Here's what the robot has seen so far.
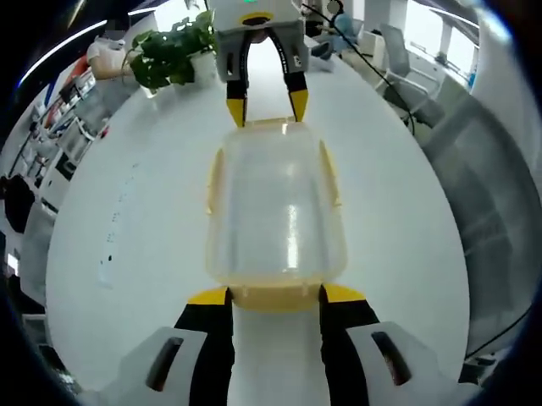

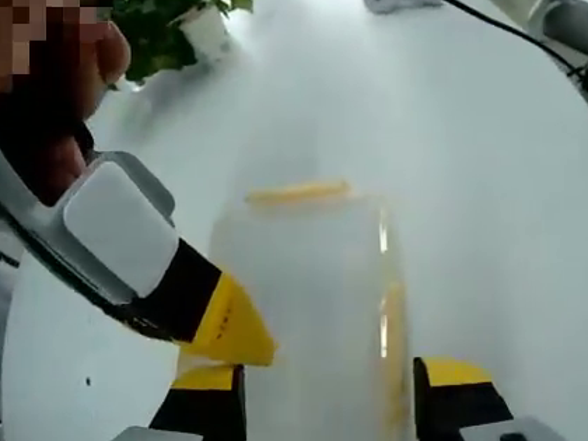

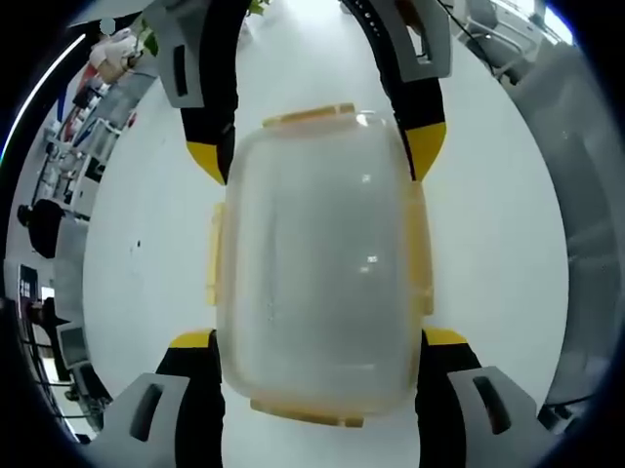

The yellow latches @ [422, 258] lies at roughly fifteen centimetres from the camera.
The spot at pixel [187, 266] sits twenty centimetres from the camera.
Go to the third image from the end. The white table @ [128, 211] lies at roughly twenty-five centimetres from the camera.
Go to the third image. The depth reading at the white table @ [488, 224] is fourteen centimetres.
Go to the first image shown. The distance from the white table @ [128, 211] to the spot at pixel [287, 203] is twenty-eight centimetres.
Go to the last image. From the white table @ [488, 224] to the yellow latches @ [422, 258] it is seven centimetres.
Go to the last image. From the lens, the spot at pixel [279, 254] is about seventeen centimetres away.
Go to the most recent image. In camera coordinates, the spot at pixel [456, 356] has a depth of six centimetres.
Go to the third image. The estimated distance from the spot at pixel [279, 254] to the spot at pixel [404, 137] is thirteen centimetres.
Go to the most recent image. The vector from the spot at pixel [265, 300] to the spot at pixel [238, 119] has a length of twenty-three centimetres.
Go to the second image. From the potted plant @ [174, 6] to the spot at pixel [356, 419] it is fifty-eight centimetres.
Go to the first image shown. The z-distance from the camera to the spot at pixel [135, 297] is seventeen centimetres.
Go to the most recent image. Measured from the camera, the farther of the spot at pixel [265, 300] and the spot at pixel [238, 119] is the spot at pixel [238, 119].
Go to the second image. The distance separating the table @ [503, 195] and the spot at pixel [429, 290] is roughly ten centimetres.
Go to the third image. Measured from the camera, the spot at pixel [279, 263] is seventeen centimetres away.
